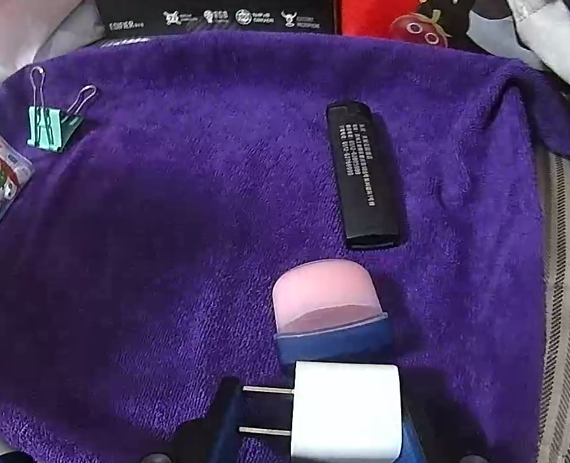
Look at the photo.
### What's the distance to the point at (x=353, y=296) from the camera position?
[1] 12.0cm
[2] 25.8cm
[1]

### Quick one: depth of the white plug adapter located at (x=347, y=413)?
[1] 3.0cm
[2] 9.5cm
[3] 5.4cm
[2]

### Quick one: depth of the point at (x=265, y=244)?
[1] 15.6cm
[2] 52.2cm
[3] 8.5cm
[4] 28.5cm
[1]

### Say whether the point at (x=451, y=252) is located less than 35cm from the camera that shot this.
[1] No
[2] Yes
[2]

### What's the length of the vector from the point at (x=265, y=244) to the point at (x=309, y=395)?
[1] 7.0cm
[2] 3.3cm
[1]

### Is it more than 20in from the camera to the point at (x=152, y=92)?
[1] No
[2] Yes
[1]

